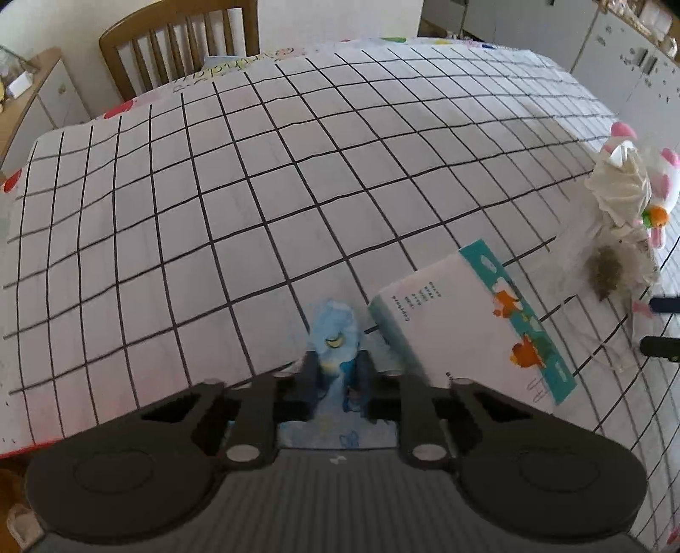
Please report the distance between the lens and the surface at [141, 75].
0.657m.
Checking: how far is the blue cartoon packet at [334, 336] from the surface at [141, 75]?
1.001m.
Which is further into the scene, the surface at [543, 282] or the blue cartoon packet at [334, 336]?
The surface at [543, 282].
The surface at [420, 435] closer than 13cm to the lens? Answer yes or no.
Yes.
